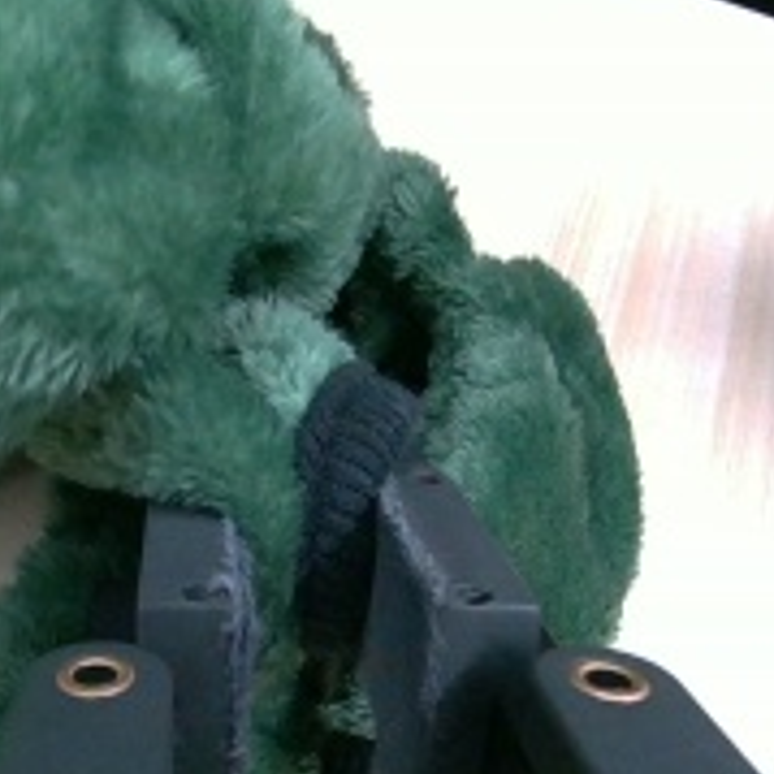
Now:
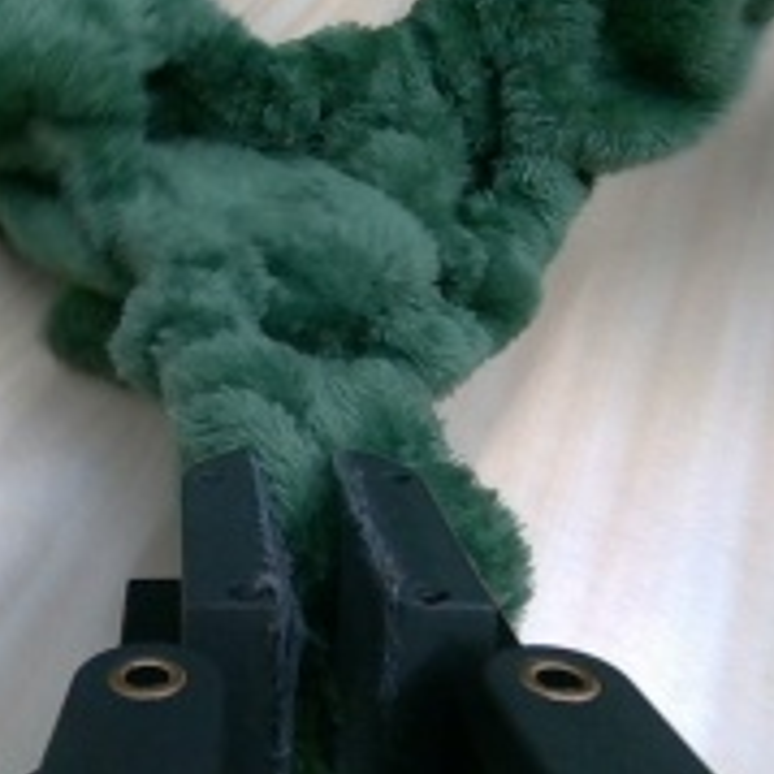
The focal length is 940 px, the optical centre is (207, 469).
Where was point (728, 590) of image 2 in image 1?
hidden
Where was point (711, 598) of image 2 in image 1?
hidden
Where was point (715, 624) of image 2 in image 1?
out of view
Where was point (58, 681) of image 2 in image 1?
out of view
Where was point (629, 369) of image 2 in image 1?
hidden
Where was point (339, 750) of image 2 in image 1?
on the gripper
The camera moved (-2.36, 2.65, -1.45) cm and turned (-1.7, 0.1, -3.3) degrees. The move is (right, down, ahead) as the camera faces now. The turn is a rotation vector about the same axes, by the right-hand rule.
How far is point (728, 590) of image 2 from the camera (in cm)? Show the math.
Match in image 1: hidden, so can't triangulate
Depth ≈ 19.2 cm
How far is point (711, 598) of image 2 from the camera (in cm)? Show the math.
Match in image 1: hidden, so can't triangulate
Depth ≈ 19.0 cm
